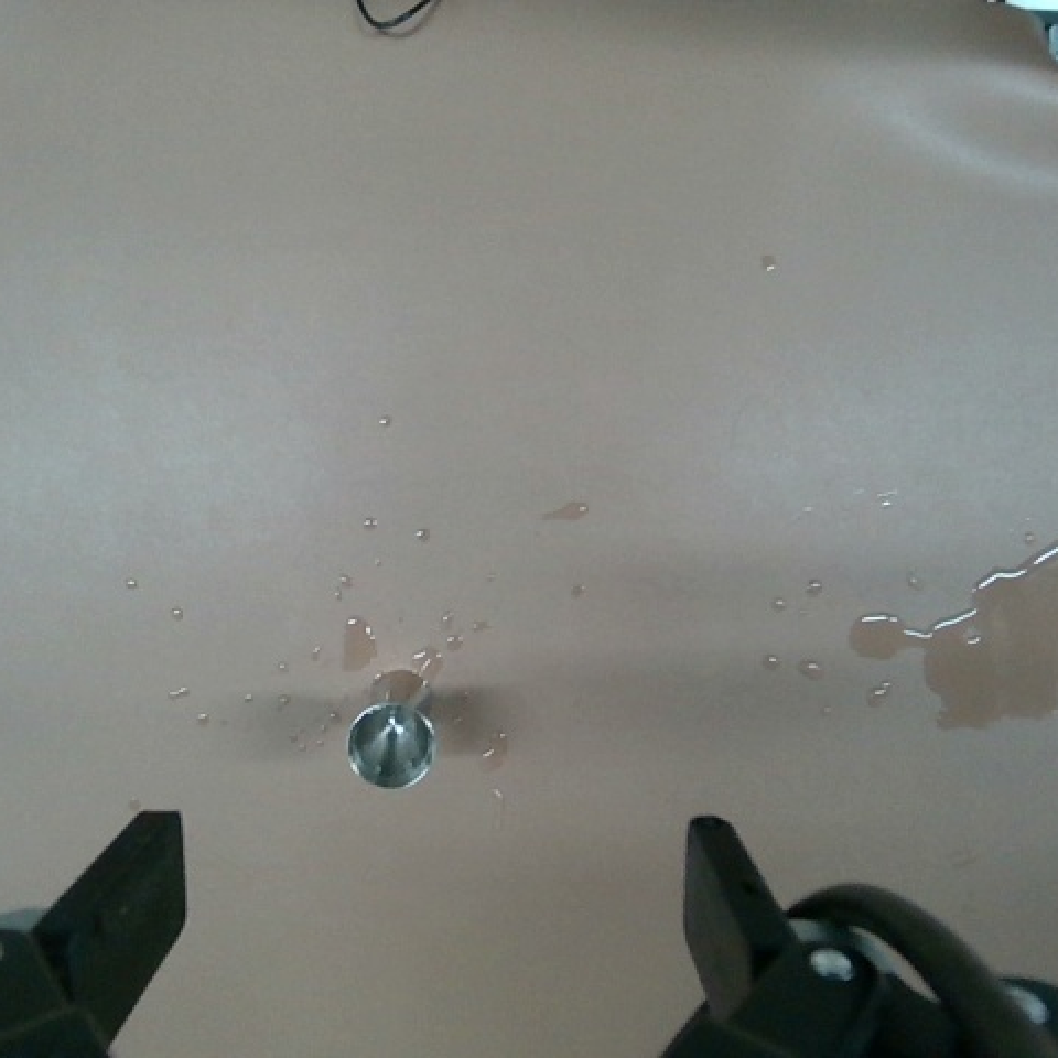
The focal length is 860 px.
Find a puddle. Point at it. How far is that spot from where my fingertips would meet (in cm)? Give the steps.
Where the fingertips would meet: pixel (435, 861), depth: about 16.4 cm
Puddle: pixel (995, 660), depth: about 60.7 cm
Ahead = object depth - fingertip depth = 60.7 - 16.4 = 44.3 cm
Right of the fingertips: about 37.2 cm
Down from the fingertips: about 2.5 cm
Distance = sqrt(ahead^2 + right^2 + down^2) = sqrt(44.3^2 + 37.2^2 + 2.5^2) = 57.9 cm
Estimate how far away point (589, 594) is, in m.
0.585
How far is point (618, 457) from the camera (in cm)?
58.3
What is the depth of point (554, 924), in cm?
59.2
